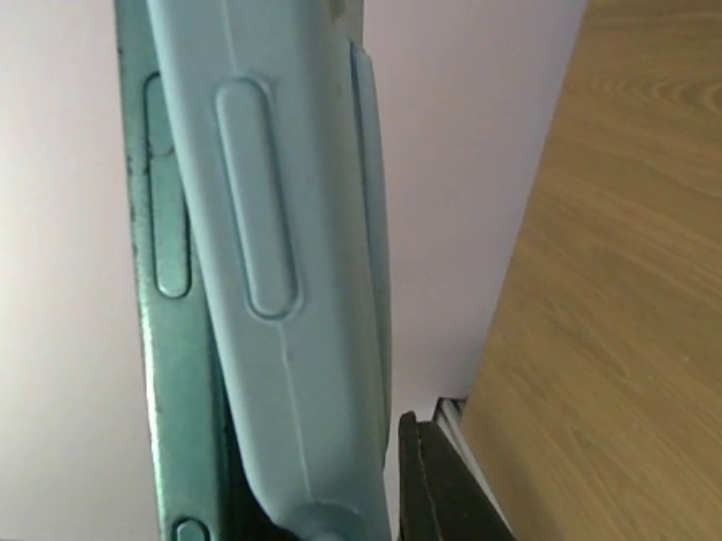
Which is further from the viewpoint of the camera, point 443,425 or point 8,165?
point 443,425

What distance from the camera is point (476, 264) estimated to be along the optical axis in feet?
2.46

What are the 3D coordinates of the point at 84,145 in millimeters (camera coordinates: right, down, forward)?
(-282, -128, 643)

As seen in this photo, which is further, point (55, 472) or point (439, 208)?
point (55, 472)

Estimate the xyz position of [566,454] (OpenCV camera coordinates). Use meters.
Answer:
(0.171, 0.153, 0.526)

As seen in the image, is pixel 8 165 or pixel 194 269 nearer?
pixel 194 269

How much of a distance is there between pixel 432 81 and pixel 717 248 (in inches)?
14.44

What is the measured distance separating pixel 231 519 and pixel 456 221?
67.8 cm

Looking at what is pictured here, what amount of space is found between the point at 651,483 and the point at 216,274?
0.45m

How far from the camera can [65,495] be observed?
2.568 feet

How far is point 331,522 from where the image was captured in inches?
2.25

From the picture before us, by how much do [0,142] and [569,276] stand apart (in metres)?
0.57

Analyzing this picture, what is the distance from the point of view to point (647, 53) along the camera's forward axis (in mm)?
499

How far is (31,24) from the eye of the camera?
59.9cm

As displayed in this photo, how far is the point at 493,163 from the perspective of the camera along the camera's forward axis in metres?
0.71

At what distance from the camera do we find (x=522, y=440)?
0.60 meters

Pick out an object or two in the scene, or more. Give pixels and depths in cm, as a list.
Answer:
- light-blue phone case (278, 174): 4.5 cm

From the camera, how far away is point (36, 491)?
77.5cm
